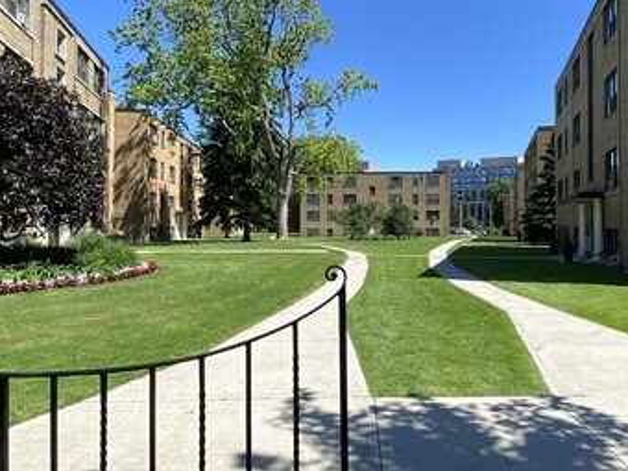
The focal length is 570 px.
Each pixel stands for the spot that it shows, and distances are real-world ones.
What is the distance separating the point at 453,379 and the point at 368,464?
2.15 m

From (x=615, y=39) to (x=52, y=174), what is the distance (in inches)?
774

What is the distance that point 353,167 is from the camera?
45.7 metres

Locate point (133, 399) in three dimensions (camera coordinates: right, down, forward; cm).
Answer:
(-155, 145, 541)

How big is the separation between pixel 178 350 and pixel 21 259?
10721 mm

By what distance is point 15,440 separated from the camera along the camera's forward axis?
4.49m

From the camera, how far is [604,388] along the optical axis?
17.0 feet

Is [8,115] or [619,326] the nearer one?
[619,326]

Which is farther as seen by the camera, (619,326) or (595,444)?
(619,326)

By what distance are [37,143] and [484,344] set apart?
12.2m

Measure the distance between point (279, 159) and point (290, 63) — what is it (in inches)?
291

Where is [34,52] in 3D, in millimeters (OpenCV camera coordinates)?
(-12050, -8087, 26828)

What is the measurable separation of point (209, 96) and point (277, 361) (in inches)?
1332

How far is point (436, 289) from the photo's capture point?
13.6 metres

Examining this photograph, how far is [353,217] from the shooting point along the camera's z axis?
55114 millimetres

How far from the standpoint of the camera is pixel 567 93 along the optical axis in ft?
105

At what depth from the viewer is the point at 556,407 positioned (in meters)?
4.75

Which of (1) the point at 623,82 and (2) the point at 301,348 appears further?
(1) the point at 623,82

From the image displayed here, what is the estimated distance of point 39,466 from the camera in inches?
159

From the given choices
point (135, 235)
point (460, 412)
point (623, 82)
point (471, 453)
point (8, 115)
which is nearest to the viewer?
point (471, 453)

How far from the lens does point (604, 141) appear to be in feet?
73.7

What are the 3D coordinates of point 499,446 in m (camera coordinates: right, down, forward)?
(1.34, 1.50, 4.02)

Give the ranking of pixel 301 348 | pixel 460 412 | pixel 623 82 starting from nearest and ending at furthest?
pixel 460 412
pixel 301 348
pixel 623 82
